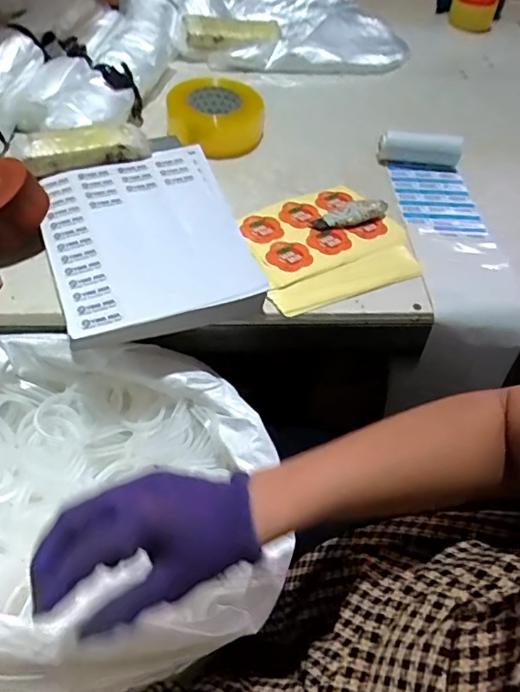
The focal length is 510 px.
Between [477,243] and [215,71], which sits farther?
[215,71]

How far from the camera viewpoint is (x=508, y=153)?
734 millimetres

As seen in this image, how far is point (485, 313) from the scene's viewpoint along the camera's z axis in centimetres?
59.0

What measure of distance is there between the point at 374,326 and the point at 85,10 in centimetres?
71.2

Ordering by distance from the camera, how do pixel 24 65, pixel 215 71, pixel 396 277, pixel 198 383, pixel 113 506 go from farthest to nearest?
pixel 215 71 → pixel 24 65 → pixel 396 277 → pixel 198 383 → pixel 113 506

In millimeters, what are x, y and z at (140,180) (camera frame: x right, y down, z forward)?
(-145, -201, 626)

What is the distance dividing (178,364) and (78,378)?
11.1 cm

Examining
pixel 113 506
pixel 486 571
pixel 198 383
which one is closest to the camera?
pixel 113 506

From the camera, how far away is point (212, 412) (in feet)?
1.814

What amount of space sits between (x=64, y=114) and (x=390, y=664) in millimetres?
687

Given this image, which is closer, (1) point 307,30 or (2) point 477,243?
(2) point 477,243

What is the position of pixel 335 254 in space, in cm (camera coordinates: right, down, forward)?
(9.0, -10.9, 61.3)

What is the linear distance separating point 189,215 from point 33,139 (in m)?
0.208

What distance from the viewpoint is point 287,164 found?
27.54 inches

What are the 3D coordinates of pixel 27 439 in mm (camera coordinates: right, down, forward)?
(-242, 97, 535)

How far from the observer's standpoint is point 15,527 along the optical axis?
0.474m

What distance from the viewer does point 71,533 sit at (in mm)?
313

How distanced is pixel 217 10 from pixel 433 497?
0.932 meters

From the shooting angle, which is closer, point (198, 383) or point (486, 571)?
point (486, 571)

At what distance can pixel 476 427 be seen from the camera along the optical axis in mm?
395

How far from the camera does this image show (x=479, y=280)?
1.958 feet

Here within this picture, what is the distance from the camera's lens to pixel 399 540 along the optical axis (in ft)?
1.574

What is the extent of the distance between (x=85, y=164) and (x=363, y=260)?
357 mm
